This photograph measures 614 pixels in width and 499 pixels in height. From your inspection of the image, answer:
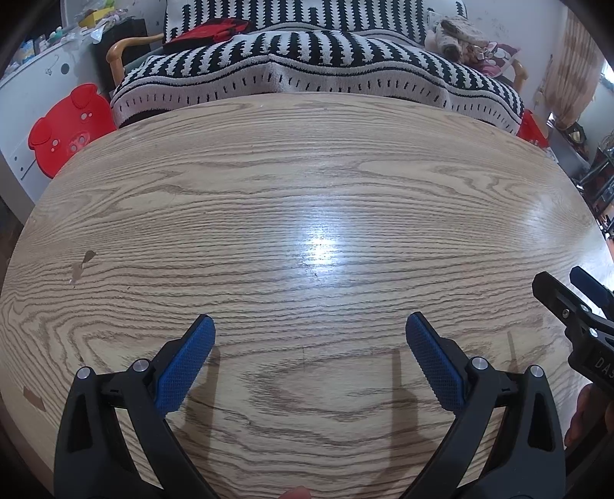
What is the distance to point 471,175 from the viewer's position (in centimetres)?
21.6

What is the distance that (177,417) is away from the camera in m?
0.097

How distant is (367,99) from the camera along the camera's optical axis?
0.301 metres

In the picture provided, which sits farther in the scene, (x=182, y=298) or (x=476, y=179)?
(x=476, y=179)

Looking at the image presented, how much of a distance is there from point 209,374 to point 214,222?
0.110 m

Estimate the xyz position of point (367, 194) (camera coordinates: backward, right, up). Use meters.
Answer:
(-0.190, 0.050, 0.046)

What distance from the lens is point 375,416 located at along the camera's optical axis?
0.339ft

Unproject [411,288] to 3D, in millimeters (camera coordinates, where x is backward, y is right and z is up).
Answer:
(-145, 69, -26)

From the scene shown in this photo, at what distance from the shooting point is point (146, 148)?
9.34 inches

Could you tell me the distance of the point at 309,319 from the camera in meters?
0.135

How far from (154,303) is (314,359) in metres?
0.112

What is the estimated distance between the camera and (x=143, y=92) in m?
0.506

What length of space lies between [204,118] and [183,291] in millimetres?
252

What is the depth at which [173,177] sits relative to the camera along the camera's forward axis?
202 mm

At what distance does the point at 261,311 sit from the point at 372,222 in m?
0.102

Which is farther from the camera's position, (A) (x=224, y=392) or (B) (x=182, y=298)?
(B) (x=182, y=298)

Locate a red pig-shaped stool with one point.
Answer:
(69, 131)

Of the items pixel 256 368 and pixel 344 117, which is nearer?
pixel 256 368
